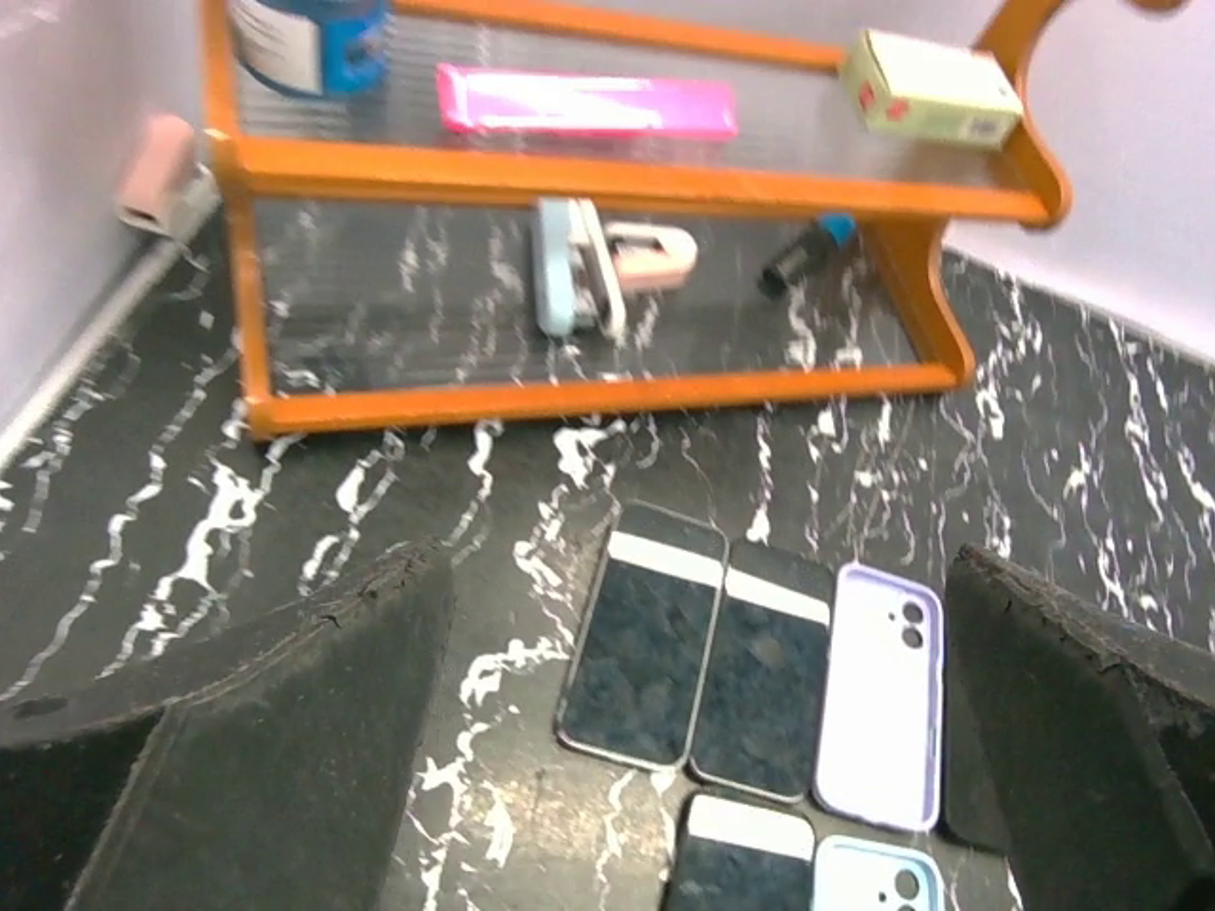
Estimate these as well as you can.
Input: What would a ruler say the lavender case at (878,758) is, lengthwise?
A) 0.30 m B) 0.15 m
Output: B
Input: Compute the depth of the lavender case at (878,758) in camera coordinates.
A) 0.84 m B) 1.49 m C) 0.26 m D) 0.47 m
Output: D
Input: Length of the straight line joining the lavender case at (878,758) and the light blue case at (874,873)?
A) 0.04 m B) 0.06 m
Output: B
